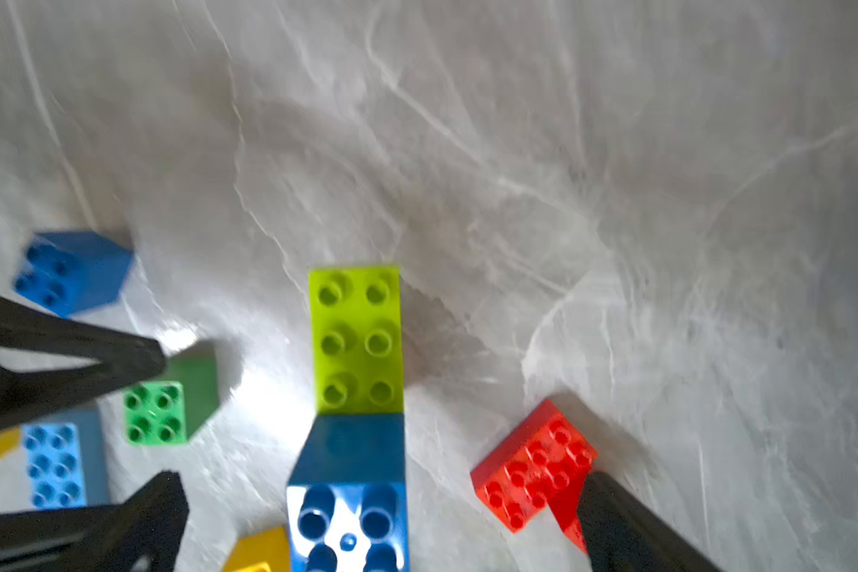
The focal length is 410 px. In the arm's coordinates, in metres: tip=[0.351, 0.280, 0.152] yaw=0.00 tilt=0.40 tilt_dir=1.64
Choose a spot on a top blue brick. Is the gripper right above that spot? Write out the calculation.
Top blue brick: pixel (348, 534)
Going straight down, the gripper lands at: (384, 457)
Offset right in the image ≈ -0.010 m
Offset up in the image ≈ -0.017 m
Image right, in the arm's axes = (cos(yaw), sin(yaw)) = (cos(0.00), sin(0.00)) = (1.000, 0.000)
Image up, in the arm's axes = (-sin(yaw), cos(yaw)) = (0.000, 1.000)
Move = offset right × image right + offset up × image up = -0.010 × (1.000, 0.000) + (-0.017) × (0.000, 1.000) = (-0.010, -0.017) m
New position = tip + move = (0.351, 0.280) + (-0.010, -0.017) = (0.341, 0.263) m
Distance to move = √((-0.010)² + (-0.017)²) = 0.01972 m
Lined up (within 0.02 m)? 0.01972 < 0.02, so yes
